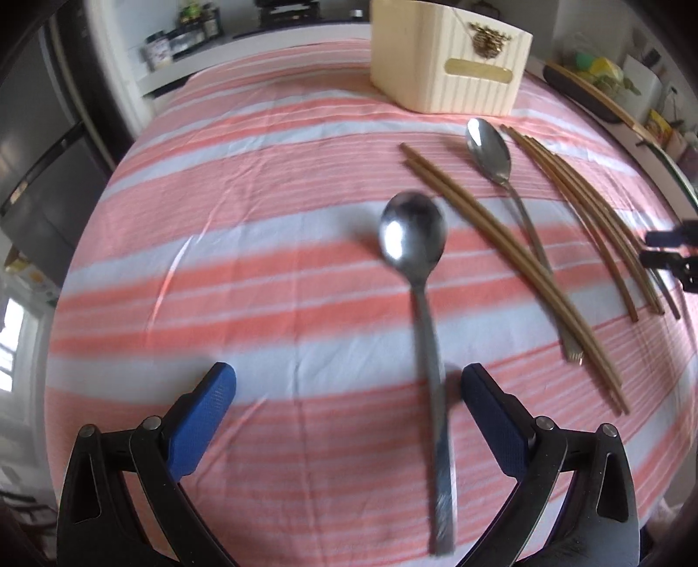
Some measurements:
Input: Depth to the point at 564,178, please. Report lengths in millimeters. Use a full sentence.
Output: The camera sees the point at 564,178 at a depth of 177 mm.
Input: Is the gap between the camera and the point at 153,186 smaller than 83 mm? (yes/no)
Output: no
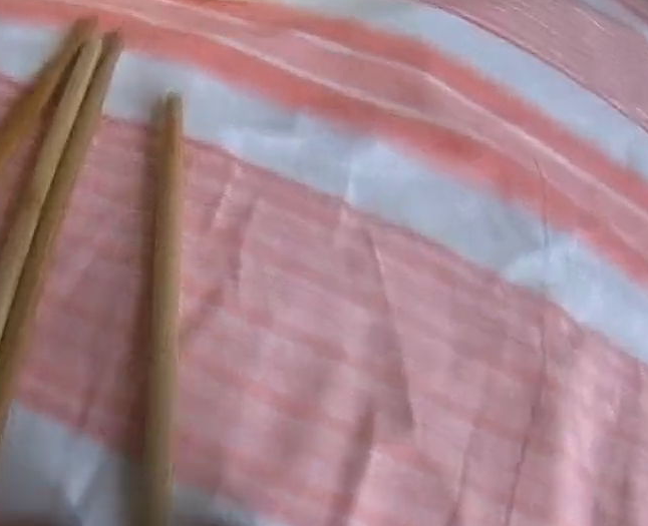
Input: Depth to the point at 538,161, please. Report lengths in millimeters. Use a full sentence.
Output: The camera sees the point at 538,161 at a depth of 196 mm.
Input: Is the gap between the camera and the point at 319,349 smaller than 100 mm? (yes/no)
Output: no
